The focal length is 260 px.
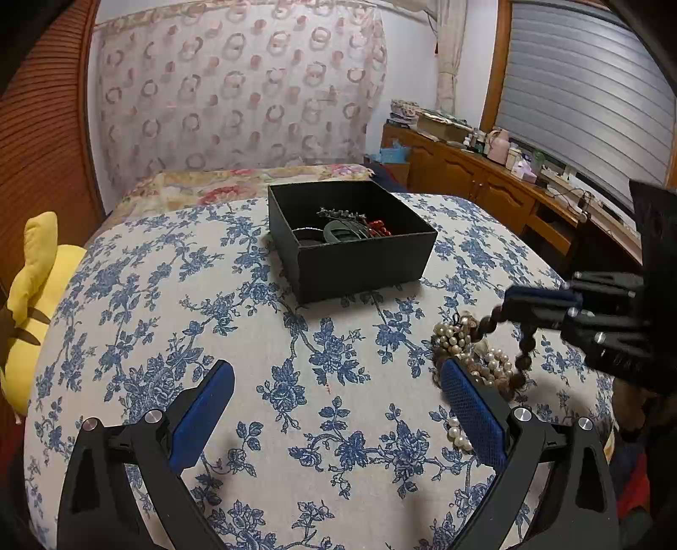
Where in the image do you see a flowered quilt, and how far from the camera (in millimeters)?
[237,182], 1128 millimeters

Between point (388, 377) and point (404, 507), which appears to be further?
point (388, 377)

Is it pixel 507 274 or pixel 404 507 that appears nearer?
pixel 404 507

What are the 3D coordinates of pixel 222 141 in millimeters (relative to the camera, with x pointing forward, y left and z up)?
(1613, 877, 1110)

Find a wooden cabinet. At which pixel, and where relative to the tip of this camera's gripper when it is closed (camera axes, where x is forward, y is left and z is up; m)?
(486, 173), offset (1.099, -0.862, 0.701)

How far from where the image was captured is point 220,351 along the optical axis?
170mm

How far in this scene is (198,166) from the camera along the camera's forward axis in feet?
5.438

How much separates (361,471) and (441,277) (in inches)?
8.26

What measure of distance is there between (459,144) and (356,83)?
96.9cm

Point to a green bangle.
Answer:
(338,231)

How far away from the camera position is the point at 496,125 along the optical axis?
1.425 metres

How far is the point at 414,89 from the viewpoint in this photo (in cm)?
178.7

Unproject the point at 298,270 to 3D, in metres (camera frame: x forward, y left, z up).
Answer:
(0.185, 0.028, 0.013)

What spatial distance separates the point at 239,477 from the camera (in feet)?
0.359

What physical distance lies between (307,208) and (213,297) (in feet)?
0.474

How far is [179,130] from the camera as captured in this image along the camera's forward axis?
1.397 metres

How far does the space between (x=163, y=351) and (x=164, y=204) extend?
102.1cm

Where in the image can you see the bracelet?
(524,355)

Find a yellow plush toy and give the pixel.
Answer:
[38, 304]

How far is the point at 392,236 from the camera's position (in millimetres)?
199

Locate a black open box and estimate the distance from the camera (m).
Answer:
[360,258], 0.201 m

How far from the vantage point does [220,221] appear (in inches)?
11.92
